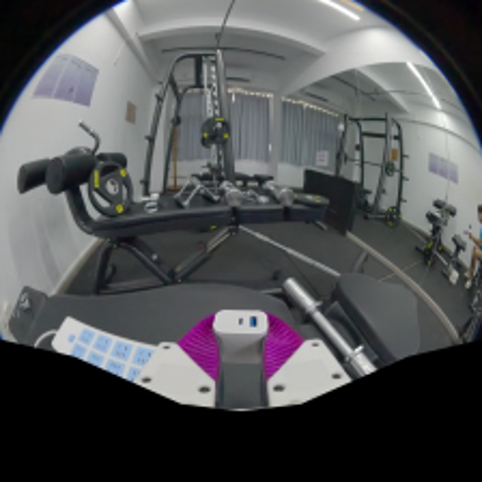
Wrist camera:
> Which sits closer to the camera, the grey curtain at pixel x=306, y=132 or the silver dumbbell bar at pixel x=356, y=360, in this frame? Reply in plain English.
The silver dumbbell bar, by the look of it.
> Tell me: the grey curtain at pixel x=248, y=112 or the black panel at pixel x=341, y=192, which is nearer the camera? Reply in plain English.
Looks like the black panel.
